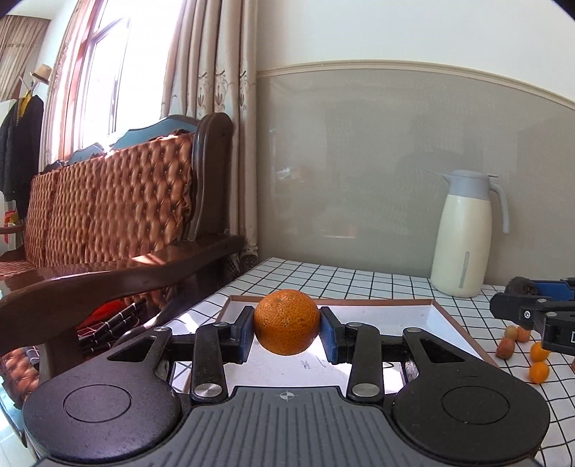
Okay, the mandarin seen at (286, 321) versus the shallow white-lined box seen at (453, 325): which one's closer to the camera?
mandarin

how much further back is the surface at (355, 271) compared to the surface at (279, 324)
Measure in meters. Leave out the unit.
0.533

In terms of depth, which comes first from the camera: the surface at (291, 45) or the surface at (130, 354)?
surface at (130, 354)

Estimate how far from the lens the checked desk seen at (359, 278) is. Measure in meters. Leave out the unit.
0.610

What distance separates the surface at (318, 289) from the camera? Measure in meters. Leave out the unit.
0.549

Please estimate how far the checked desk seen at (359, 278) lies from the shallow white-lined box seen at (453, 325). Measure in meters. Leave out the unit.
0.301

